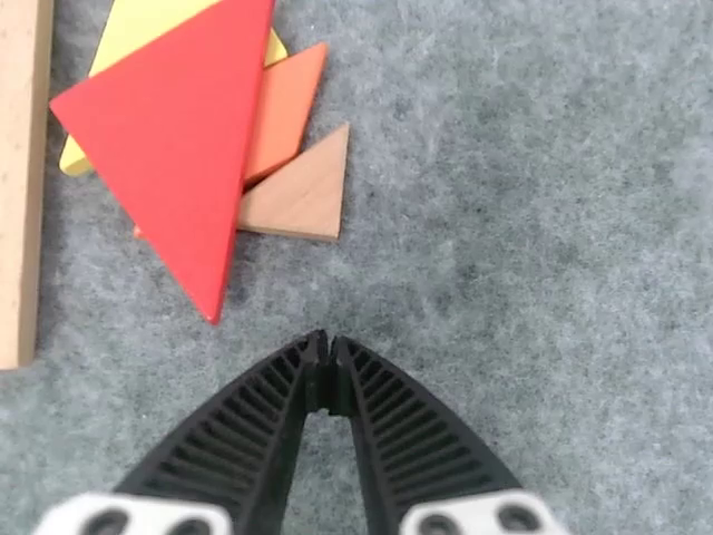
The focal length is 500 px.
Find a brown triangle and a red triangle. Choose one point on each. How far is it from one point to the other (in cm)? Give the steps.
Brown triangle: at (295, 201), depth ~ 13.2 cm
Red triangle: at (169, 106), depth ~ 12.5 cm
Offset in the image plane ~ 3.7 cm
Depth offset = 13.2 - 12.5 = 0.7 cm
Distance = sqrt(offset in the image plane**2 + depth offset**2) = sqrt(3.7**2 + 0.7**2) = 3.8 cm
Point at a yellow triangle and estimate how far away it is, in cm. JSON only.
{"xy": [137, 21], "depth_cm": 13.4}
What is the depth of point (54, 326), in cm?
12.7
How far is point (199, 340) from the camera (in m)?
0.13
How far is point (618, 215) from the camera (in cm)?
15.8
